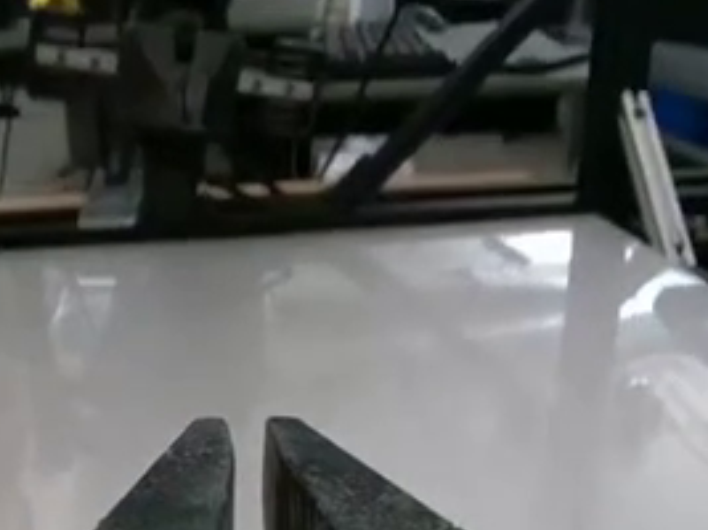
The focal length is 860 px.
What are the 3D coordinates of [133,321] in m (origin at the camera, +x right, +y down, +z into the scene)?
(-0.146, 0.038, 0.558)

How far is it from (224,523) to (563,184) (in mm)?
769

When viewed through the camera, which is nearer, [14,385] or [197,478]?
[197,478]

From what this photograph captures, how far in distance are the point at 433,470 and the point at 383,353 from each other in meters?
0.12

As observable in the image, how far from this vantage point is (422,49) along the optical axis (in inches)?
42.46

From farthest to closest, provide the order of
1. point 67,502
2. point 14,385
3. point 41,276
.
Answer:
1. point 41,276
2. point 14,385
3. point 67,502

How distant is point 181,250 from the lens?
0.69 meters

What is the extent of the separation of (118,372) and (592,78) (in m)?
0.46

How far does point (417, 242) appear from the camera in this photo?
0.71 metres

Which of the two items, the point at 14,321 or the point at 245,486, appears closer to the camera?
the point at 245,486

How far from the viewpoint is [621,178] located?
748mm

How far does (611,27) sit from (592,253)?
0.579 feet

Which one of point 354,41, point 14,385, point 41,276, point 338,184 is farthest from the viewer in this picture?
point 354,41

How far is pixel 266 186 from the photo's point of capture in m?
0.74

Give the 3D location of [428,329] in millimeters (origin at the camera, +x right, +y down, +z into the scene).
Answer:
(44, 41, 555)

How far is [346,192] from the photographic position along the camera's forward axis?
75.1cm

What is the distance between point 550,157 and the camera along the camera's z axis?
0.90 m

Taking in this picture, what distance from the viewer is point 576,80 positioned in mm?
998

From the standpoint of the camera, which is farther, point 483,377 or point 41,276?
point 41,276

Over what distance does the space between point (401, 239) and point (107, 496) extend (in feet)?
1.28

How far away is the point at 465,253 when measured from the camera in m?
0.69

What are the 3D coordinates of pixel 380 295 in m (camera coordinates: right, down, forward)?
(0.016, 0.022, 0.607)

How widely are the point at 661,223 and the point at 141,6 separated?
1.349 ft
